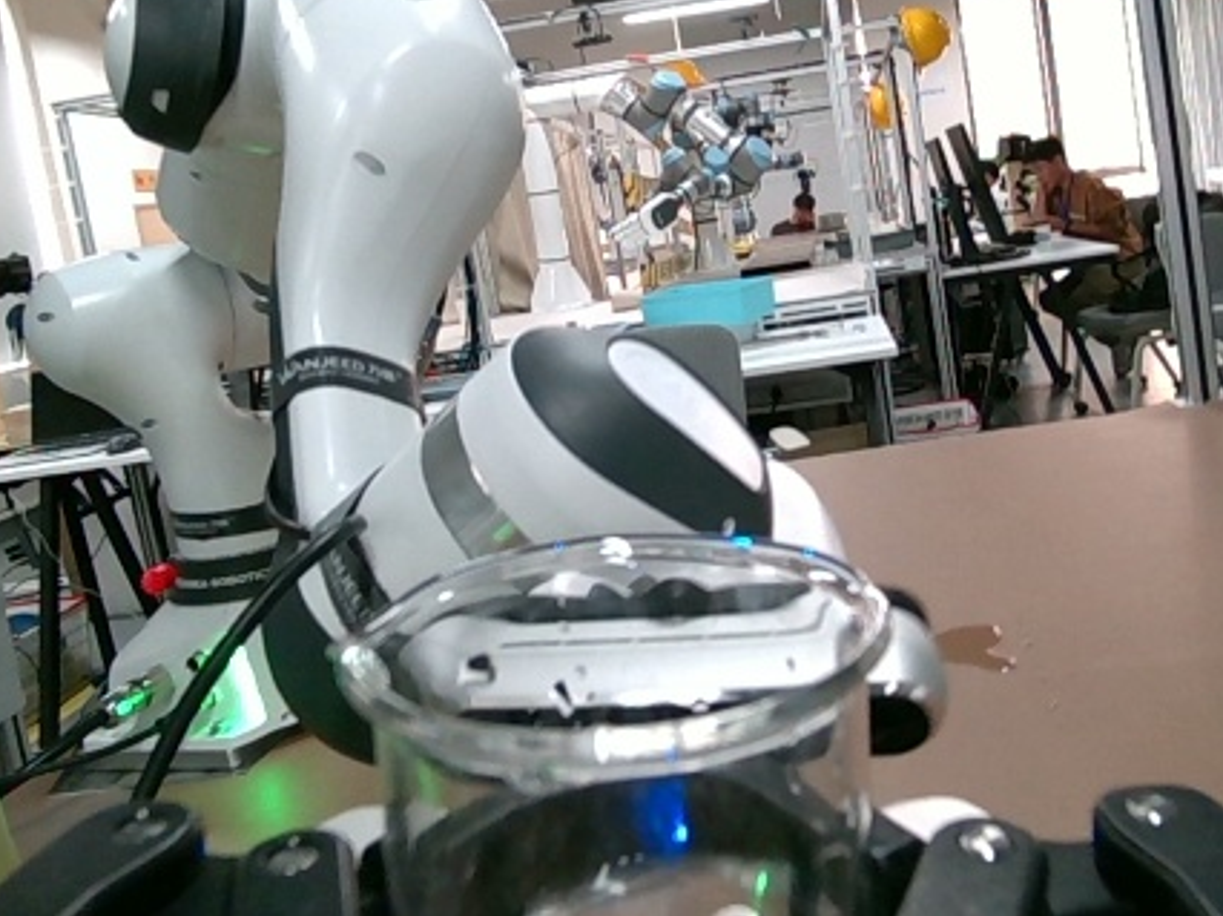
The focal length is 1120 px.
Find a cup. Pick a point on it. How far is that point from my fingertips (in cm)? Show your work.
Where the fingertips would meet: at (673, 733), depth ≈ 16.4 cm
Cup: at (641, 799), depth ≈ 10.3 cm
Forward = object depth - fingertip depth = 10.3 - 16.4 = -6.1 cm
Right of the fingertips ≈ 0.1 cm
Down from the fingertips ≈ -1.6 cm
Total distance = √(forward² + right² + down²) = √((-6.1)² + 0.1² + (-1.6)²) = 6.3 cm
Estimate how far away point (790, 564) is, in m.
0.145
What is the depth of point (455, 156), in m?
0.508
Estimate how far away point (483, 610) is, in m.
0.138
